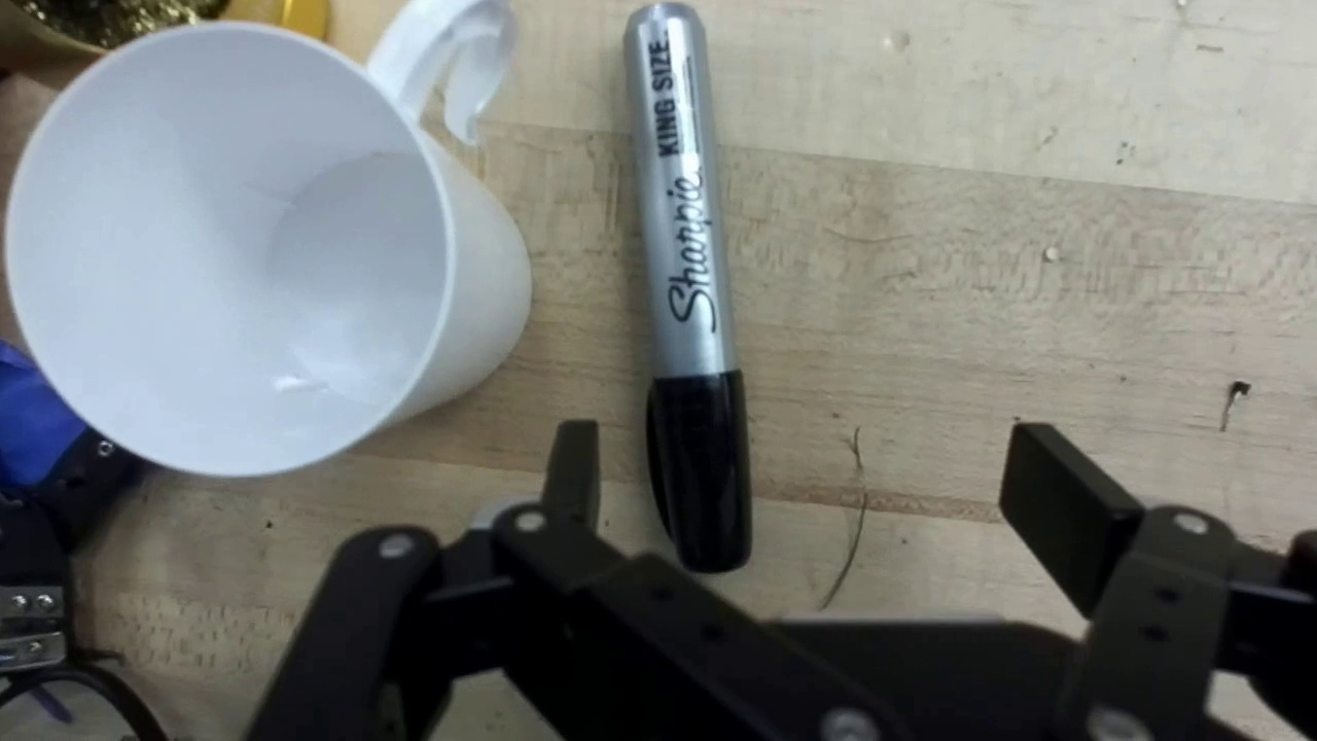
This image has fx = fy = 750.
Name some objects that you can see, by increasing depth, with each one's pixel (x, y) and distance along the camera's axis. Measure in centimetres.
1. white mug: [233, 248]; 17.6 cm
2. black and silver marker: [697, 434]; 18.3 cm
3. blue object: [37, 427]; 20.4 cm

